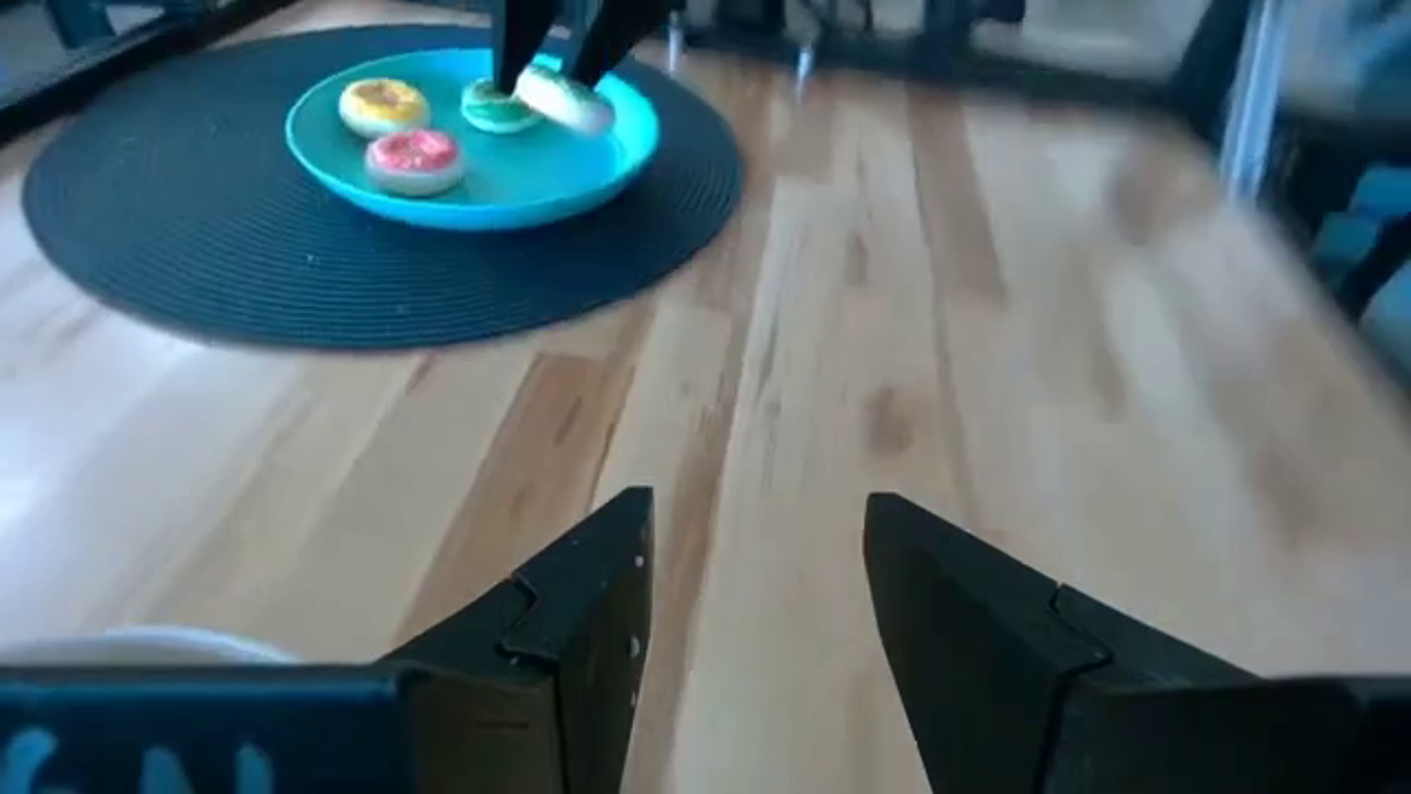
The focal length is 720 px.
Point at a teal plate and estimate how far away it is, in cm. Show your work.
Location: (545, 173)
Opposite edges: (287, 140), (658, 140)
Apparent span = 658 - 287 = 371 px
True span ≈ 20.4 cm
Distance = focal length * true span / apparent span = 720 * 20.4 / 371 = 39.6 cm
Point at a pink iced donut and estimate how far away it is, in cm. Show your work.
Location: (413, 157)
Opposite edges: (367, 162), (461, 162)
Apparent span = 461 - 367 = 94 px
True span ≈ 4.9 cm
Distance = focal length * true span / apparent span = 720 * 4.9 / 94 = 37.5 cm
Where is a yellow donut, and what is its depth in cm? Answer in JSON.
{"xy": [384, 109], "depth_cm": 42.6}
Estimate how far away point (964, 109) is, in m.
0.564
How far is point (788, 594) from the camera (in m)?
0.241
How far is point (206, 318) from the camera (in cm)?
31.7
